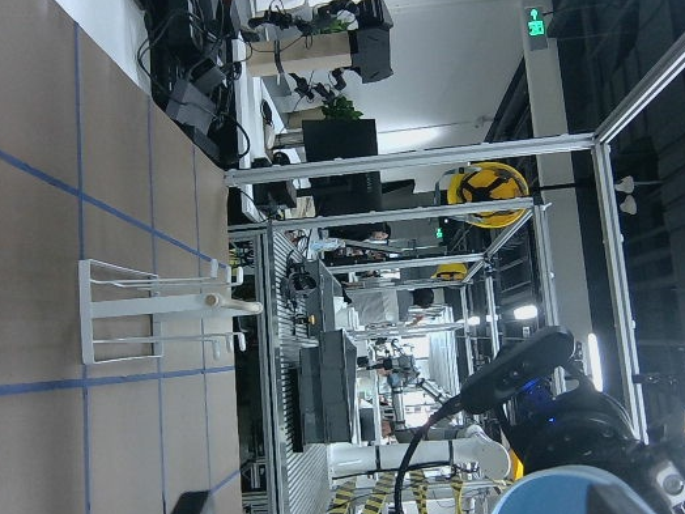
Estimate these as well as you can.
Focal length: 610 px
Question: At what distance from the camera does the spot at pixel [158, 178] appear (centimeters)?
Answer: ~107.2 cm

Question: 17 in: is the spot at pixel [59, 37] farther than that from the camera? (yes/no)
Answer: yes

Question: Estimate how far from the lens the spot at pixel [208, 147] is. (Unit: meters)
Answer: ~1.396 m

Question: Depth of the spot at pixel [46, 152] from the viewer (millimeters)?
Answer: ~716 mm

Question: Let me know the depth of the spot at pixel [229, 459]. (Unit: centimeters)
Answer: ~132.9 cm

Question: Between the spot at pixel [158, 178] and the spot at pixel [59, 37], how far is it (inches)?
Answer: ~13.0 in

